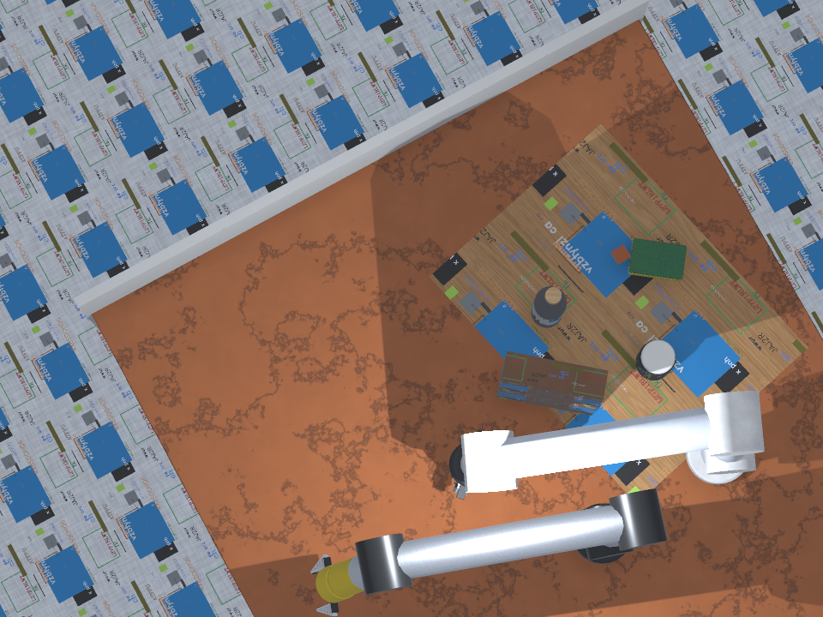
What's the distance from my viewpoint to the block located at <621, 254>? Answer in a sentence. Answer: The scene depth at the block located at <621, 254> is 4.9 m.
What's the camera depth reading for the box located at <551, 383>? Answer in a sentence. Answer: From where the picture was taken, the box located at <551, 383> is about 4.6 m away.
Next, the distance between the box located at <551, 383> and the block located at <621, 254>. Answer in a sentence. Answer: The segment joining the box located at <551, 383> and the block located at <621, 254> has a length of 0.4 m.
